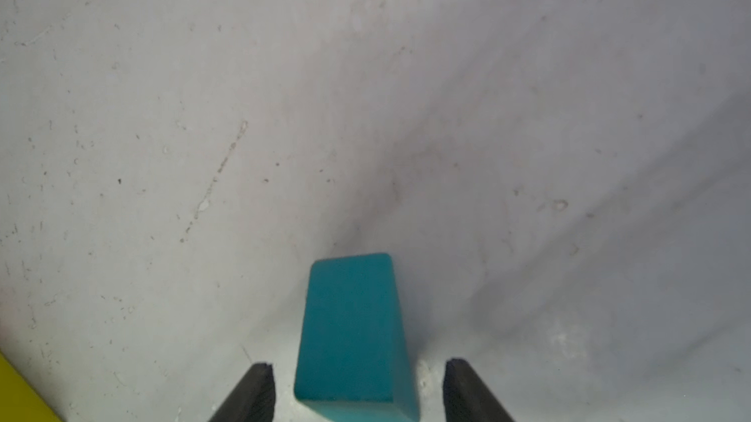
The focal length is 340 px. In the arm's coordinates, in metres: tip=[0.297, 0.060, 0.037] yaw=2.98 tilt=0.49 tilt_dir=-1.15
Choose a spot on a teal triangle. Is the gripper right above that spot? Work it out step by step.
Teal triangle: pixel (351, 336)
Going straight down, the gripper lands at: (357, 379)
Offset right in the picture ≈ -0.003 m
Offset up in the picture ≈ 0.008 m
Picture right, in the arm's axes = (cos(yaw), sin(yaw)) = (cos(2.98), sin(2.98)) = (-0.987, 0.161)
Picture up, in the arm's axes = (-sin(yaw), cos(yaw)) = (-0.161, -0.987)
Move = offset right × picture right + offset up × picture up = -0.003 × (-0.987, 0.161) + 0.008 × (-0.161, -0.987) = (0.002, -0.008) m
Target = tip + move = (0.297, 0.060) + (0.002, -0.008) = (0.299, 0.052) m
Distance to move = √(0.002² + (-0.008)²) = 0.008 m
Lined up (within 0.02 m)? 0.008 < 0.02, so yes
